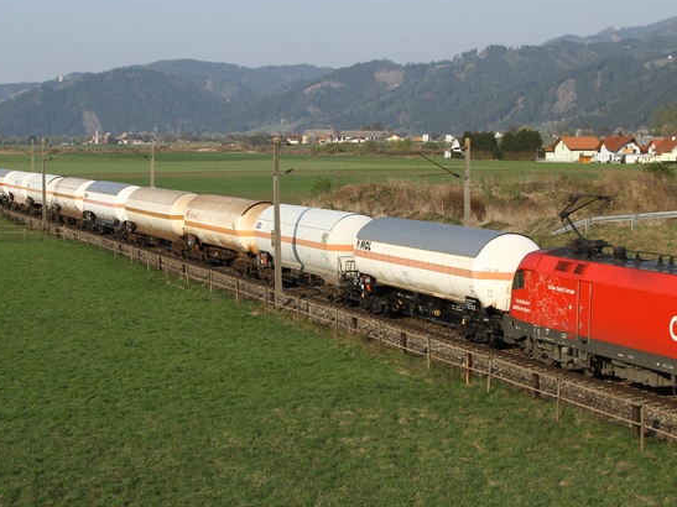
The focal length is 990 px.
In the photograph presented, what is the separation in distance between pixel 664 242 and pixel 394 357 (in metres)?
22.8

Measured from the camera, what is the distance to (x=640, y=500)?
1986cm

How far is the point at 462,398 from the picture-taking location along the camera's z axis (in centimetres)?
2785

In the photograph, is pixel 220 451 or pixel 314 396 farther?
pixel 314 396

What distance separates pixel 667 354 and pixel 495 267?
887 centimetres

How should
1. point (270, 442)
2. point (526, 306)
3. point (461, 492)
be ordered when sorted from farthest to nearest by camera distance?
point (526, 306) → point (270, 442) → point (461, 492)

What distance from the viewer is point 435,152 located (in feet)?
184

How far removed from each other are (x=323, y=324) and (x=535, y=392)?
12829mm

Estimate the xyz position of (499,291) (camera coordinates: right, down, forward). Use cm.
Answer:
(544, 128, 3320)

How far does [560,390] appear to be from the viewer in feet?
82.8

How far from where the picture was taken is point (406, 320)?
1598 inches

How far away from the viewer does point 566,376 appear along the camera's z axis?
2939 cm

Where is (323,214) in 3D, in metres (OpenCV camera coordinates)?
(-0.66, -1.79, 45.81)

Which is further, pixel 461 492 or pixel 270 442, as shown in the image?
pixel 270 442

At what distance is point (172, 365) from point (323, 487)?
12.9m

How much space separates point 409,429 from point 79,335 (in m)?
17.6

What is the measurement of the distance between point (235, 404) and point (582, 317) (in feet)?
33.7

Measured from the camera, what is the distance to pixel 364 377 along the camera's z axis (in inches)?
1204

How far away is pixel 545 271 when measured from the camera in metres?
30.6

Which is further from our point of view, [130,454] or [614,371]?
[614,371]

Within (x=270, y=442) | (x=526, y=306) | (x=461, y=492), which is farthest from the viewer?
(x=526, y=306)

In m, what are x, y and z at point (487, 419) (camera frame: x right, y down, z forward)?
(3.90, 4.37, 25.79)

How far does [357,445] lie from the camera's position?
24156 mm
